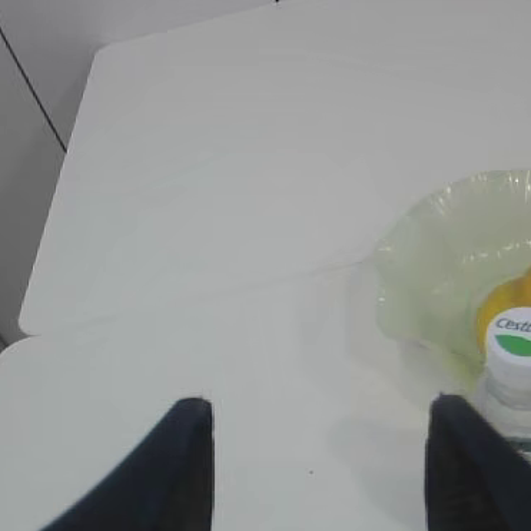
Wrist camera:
Q: I need to center on the bottle cap at pixel (525, 338). Shift left or right?
A: Right.
Q: Estimate how far from the lens the bottle cap at pixel (525, 338) is. Round it.
A: About 28 cm.
